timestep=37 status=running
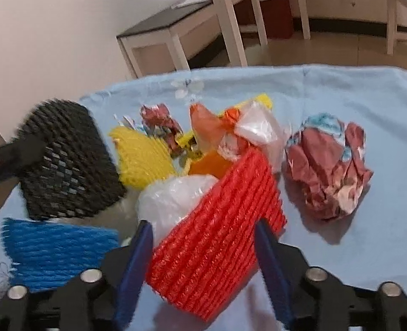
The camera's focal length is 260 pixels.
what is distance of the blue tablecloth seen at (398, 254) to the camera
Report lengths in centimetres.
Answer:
12.5 cm.
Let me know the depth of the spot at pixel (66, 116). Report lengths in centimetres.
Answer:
17.6 cm.
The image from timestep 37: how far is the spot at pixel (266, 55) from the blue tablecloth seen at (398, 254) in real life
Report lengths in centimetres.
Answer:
154.1 cm.
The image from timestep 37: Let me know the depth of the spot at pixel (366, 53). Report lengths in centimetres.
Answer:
120.3 cm.
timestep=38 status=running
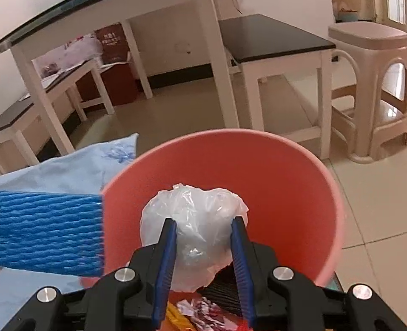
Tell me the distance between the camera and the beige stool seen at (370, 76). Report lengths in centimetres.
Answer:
69.4 cm.
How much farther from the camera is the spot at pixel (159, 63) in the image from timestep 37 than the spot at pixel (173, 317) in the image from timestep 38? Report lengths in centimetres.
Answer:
98.7 cm.
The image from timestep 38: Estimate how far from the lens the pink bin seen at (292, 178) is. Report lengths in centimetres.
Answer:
24.2 cm.
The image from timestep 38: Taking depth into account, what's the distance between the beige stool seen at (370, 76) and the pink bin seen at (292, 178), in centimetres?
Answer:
71.6 cm.
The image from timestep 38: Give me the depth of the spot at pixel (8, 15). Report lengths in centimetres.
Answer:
104.4 cm.
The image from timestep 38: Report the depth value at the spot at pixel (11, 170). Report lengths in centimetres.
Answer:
111.1 cm.
